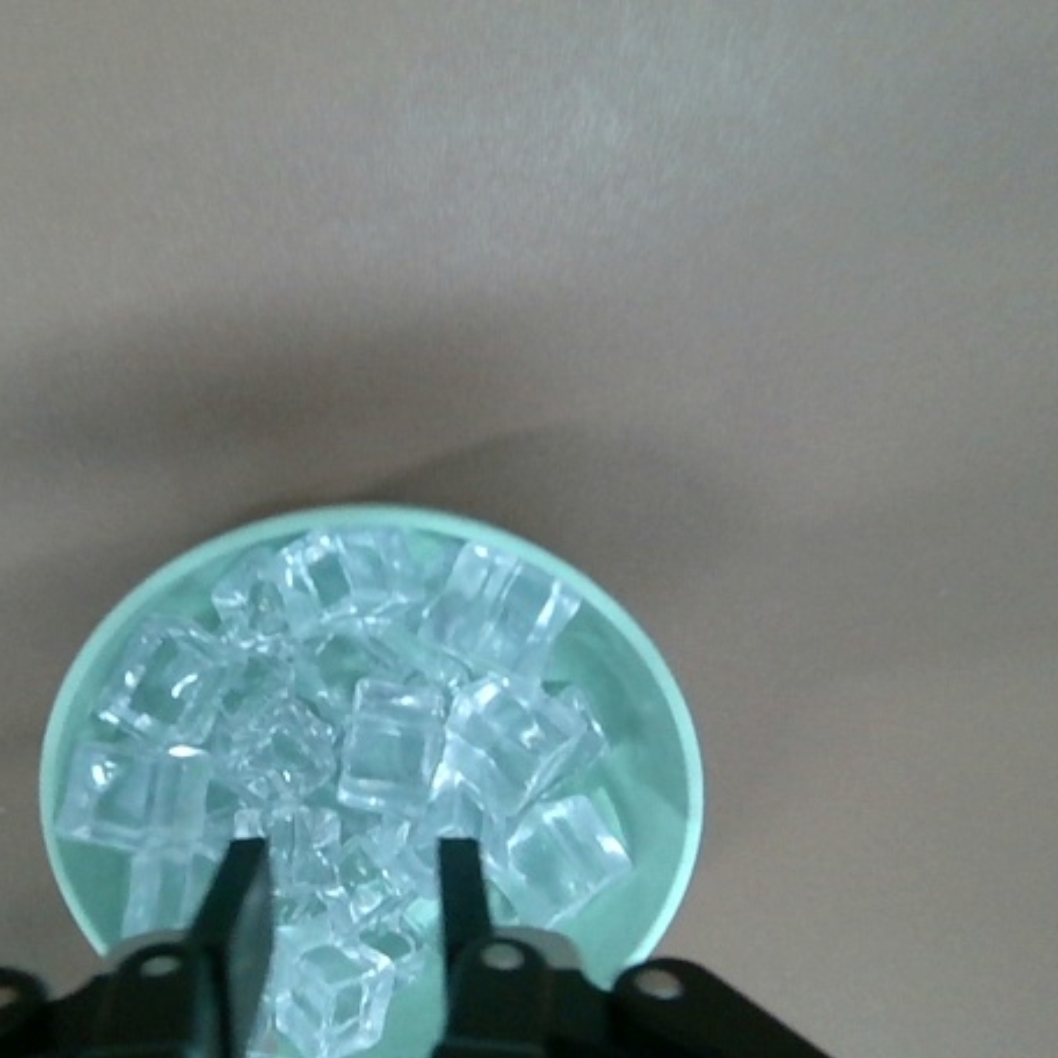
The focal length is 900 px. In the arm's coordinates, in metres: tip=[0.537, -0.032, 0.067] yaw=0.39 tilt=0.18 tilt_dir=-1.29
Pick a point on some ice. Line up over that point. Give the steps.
Ice: at (393, 741)
Where the gripper would land: (363, 785)
Error right in the image ≈ 0.006 m
Error up in the image ≈ 0.010 m
Image right, in the arm's axes = (cos(yaw), sin(yaw)) = (cos(0.39), sin(0.39)) = (0.925, 0.380)
Image up, in the arm's axes = (-sin(yaw), cos(yaw)) = (-0.380, 0.925)
Move = error right * image right + error up * image up = 0.006 * (0.925, 0.380) + 0.010 * (-0.380, 0.925) = (0.002, 0.012) m
Target = tip + move = (0.537, -0.032) + (0.002, 0.012) = (0.539, -0.020) m
Length of the move = sqrt(0.002^2 + 0.012^2) = 0.012 m
Lined up before the move (within 0.02 m)? 0.012 < 0.02, so yes
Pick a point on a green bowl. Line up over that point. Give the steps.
Green bowl: at (655, 787)
Where the gripper would land: (363, 785)
Error right in the image ≈ 0.061 m
Error up in the image ≈ 0.005 m
Image right, in the arm's axes = (cos(yaw), sin(yaw)) = (cos(0.39), sin(0.39)) = (0.925, 0.380)
Image up, in the arm's axes = (-sin(yaw), cos(yaw)) = (-0.380, 0.925)
Move = error right * image right + error up * image up = 0.061 * (0.925, 0.380) + 0.005 * (-0.380, 0.925) = (0.055, 0.028) m
Target = tip + move = (0.537, -0.032) + (0.055, 0.028) = (0.592, -0.004) m
Length of the move = sqrt(0.055^2 + 0.028^2) = 0.062 m
Lined up before the move (within 0.02 m)? 0.062 >= 0.02, so no
